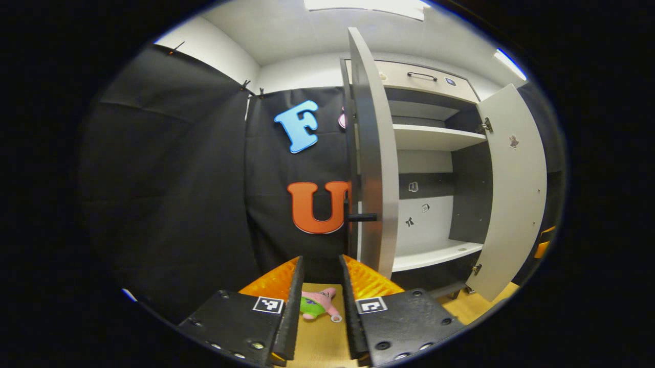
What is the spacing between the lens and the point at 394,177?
127 millimetres

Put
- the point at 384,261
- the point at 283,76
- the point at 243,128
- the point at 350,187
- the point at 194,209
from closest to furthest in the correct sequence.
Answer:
the point at 384,261 < the point at 350,187 < the point at 194,209 < the point at 243,128 < the point at 283,76

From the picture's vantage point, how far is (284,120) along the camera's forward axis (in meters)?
0.822

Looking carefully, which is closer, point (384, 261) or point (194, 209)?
point (384, 261)

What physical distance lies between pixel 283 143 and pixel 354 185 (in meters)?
0.599

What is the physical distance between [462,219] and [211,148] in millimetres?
1142

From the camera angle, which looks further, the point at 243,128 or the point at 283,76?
the point at 283,76

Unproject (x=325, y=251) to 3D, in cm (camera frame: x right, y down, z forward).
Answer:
(0.2, 38.0, 78.1)

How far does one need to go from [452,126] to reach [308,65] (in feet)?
4.648

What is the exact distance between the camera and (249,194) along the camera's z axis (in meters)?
0.794

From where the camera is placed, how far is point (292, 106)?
2.717ft

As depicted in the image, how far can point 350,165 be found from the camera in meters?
0.353

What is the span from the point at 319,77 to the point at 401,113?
3.208 ft

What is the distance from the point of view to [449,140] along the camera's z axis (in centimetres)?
40.2

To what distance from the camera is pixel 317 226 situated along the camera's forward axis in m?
0.779

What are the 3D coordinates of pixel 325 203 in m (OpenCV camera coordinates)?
(0.002, 0.091, 0.785)

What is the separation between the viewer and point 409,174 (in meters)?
0.600

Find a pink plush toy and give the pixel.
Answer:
(320, 302)
